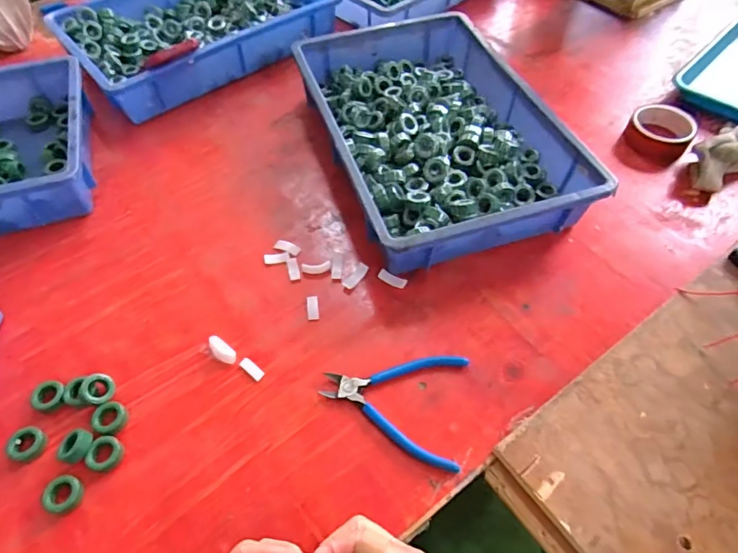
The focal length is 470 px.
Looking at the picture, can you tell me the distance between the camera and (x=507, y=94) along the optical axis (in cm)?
68.3

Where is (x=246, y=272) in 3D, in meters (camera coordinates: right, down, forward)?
(-0.147, -0.004, 0.560)

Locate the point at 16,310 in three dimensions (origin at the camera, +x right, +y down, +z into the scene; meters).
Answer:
(-0.404, 0.039, 0.530)

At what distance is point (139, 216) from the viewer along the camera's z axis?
2.016ft

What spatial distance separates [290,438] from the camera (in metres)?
0.448

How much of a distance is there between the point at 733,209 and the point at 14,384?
2.894ft

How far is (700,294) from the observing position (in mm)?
524

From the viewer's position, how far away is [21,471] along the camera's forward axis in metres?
0.425

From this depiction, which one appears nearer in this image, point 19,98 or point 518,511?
point 518,511

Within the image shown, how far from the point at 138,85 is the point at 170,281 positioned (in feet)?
1.076

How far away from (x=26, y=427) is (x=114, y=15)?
0.718m

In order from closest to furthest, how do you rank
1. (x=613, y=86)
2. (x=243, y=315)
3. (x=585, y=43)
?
1. (x=243, y=315)
2. (x=613, y=86)
3. (x=585, y=43)

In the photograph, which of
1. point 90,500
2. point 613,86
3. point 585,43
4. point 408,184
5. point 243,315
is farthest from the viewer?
point 585,43

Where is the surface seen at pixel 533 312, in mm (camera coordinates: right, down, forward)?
(186, 41, 529)

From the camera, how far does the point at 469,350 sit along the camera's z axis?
0.499m

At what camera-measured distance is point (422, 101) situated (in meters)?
0.674

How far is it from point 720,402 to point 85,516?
599 mm

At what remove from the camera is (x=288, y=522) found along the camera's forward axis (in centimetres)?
40.7

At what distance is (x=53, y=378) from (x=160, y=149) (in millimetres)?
365

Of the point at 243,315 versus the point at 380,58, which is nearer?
the point at 243,315

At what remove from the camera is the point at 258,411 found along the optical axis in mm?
463

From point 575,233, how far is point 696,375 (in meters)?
0.208
